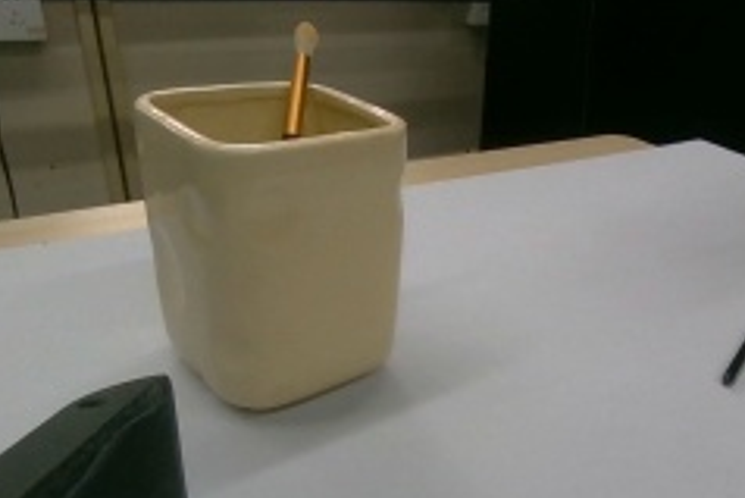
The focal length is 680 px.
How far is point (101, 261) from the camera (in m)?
0.374
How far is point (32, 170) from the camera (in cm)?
131.2
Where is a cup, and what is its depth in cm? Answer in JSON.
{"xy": [273, 236], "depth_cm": 23.1}
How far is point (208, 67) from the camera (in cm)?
143.5
